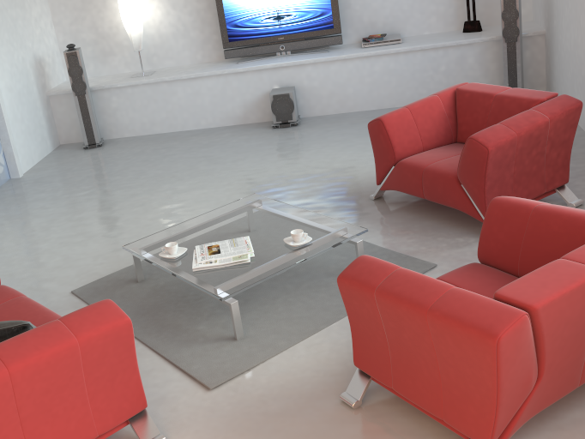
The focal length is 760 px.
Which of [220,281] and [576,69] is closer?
[220,281]

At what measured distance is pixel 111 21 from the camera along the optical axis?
8854mm

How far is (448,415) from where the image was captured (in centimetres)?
312

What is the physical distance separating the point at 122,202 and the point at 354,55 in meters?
3.09

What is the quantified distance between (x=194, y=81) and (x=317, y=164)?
7.53ft

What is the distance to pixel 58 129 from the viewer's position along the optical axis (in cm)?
881

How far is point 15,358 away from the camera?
296 cm

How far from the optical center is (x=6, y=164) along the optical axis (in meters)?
7.74

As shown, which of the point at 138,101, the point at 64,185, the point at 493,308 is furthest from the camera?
the point at 138,101

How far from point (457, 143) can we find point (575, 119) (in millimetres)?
891

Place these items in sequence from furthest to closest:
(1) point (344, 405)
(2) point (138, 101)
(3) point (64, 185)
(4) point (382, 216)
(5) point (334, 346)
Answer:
(2) point (138, 101)
(3) point (64, 185)
(4) point (382, 216)
(5) point (334, 346)
(1) point (344, 405)

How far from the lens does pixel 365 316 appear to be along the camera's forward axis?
336cm

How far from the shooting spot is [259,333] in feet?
13.9

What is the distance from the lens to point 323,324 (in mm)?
4254

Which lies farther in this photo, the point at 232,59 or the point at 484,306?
the point at 232,59

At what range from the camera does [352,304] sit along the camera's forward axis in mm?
3407

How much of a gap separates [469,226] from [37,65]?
18.0 ft

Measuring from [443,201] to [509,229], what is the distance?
1457 millimetres

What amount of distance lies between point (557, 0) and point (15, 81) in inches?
217

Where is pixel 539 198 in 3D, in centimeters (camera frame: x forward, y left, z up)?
(523, -166, 14)

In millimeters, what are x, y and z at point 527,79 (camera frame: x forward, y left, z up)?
(8122, -2467, 1482)

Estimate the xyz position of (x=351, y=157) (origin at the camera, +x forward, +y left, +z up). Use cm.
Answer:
(694, -53, 57)
